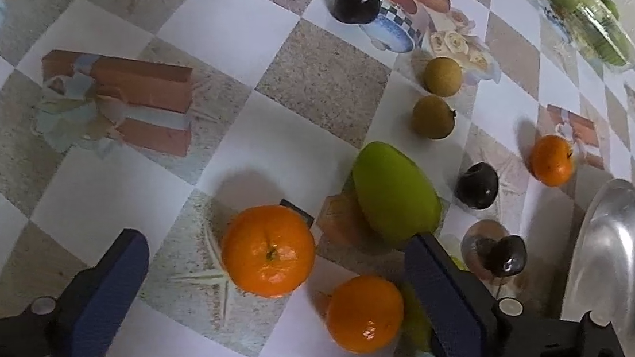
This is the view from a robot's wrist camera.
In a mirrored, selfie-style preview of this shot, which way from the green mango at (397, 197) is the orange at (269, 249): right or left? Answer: right
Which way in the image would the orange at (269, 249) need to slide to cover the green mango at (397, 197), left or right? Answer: right
